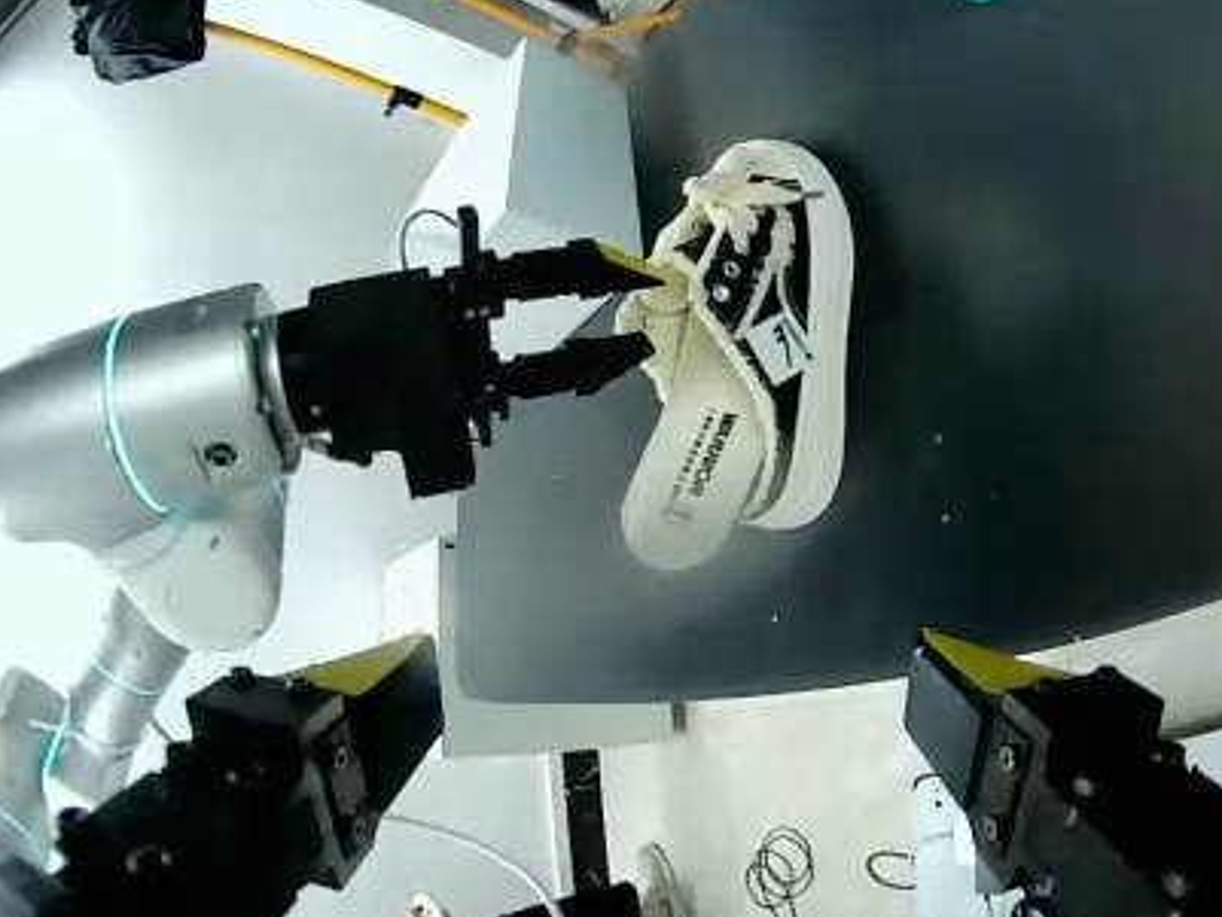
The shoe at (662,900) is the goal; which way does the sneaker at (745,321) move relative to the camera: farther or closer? farther
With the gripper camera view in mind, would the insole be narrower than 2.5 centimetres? no
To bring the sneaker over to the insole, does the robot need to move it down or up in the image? down
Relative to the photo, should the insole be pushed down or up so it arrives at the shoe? down
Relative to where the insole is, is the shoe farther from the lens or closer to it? farther
